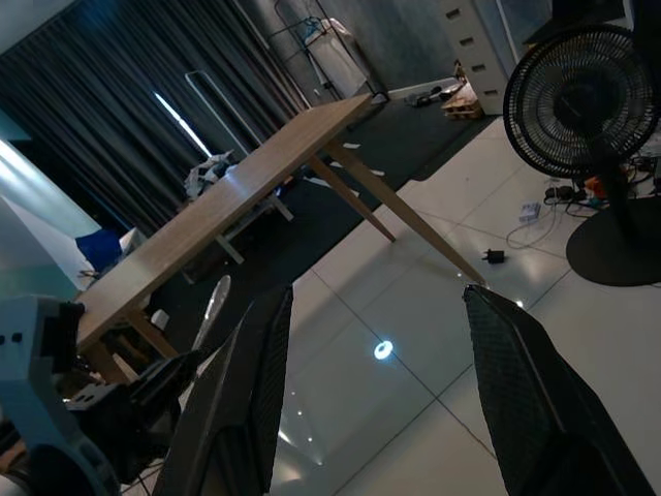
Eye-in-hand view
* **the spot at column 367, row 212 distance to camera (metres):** 1.619
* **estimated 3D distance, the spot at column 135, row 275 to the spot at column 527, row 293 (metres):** 0.984
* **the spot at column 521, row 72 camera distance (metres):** 0.860
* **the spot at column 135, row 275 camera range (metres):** 1.012
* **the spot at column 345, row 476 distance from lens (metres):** 1.024
